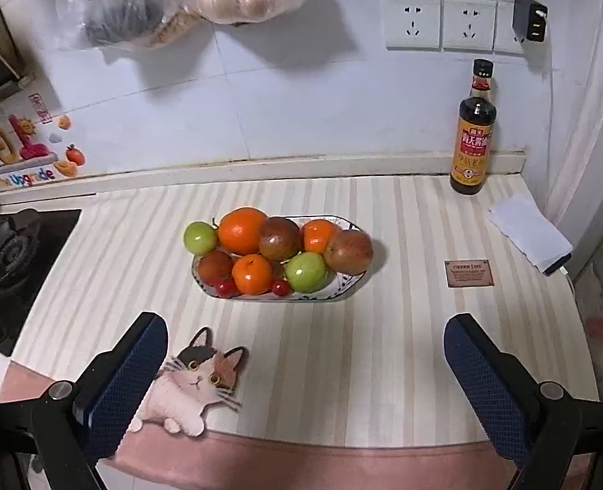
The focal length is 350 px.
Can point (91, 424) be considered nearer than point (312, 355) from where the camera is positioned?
Yes

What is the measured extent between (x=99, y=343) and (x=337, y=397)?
1.259ft

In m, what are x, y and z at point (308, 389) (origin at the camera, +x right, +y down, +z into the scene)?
(0.009, 0.182, 0.414)

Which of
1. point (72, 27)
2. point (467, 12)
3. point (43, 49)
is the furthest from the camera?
point (43, 49)

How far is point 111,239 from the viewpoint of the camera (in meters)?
0.642

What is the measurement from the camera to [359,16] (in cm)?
42.1

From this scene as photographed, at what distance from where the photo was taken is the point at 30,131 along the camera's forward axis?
24.73 inches

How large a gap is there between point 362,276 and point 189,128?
1.358ft

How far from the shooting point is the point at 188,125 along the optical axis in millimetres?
606

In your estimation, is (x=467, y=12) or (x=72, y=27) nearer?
(x=72, y=27)

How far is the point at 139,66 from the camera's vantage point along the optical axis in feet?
1.662

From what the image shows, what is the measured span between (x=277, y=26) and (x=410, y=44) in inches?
7.96

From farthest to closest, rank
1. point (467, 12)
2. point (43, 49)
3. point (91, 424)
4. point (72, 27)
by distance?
point (43, 49)
point (467, 12)
point (72, 27)
point (91, 424)

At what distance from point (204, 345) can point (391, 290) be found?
0.278 meters

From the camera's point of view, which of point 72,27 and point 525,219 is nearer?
point 72,27

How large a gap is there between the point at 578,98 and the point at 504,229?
0.256m

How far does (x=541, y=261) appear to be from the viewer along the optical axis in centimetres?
45.0

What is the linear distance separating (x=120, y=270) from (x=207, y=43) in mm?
428

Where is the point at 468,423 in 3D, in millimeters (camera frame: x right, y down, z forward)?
(200, 220, 348)

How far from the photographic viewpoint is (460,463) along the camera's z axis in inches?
12.55

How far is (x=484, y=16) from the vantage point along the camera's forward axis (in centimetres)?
37.9

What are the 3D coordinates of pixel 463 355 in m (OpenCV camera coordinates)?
(0.050, 0.035, 0.097)

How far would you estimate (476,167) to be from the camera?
0.527m
